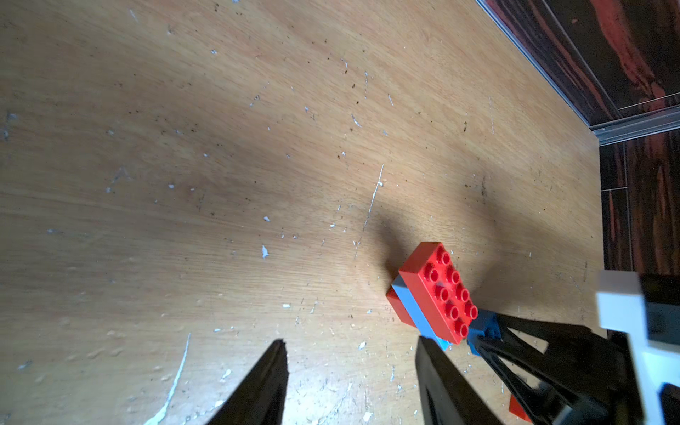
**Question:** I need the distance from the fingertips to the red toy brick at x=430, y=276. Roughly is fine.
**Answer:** roughly 8cm

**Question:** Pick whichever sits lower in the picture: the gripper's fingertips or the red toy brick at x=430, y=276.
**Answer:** the gripper's fingertips

